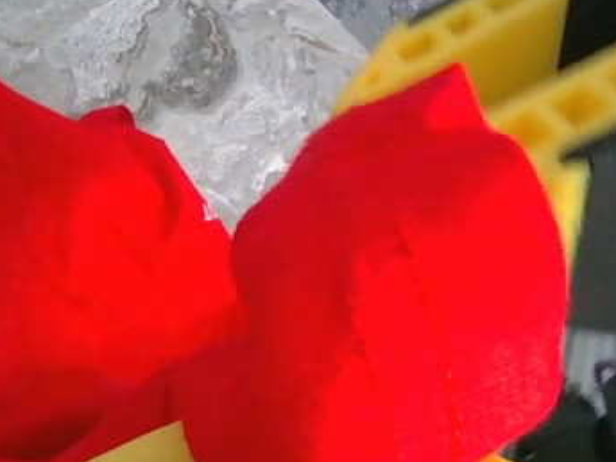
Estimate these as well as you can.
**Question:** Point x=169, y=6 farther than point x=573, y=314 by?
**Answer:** 37.5 centimetres

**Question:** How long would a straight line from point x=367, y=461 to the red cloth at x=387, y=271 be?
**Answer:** 1.5 centimetres

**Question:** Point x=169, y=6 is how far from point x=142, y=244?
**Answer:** 23.0 centimetres

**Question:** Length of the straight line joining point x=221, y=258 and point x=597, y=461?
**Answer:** 25.5 centimetres

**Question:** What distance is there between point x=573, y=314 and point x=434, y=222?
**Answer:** 7.5 centimetres

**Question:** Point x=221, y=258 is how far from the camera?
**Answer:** 36.8 centimetres

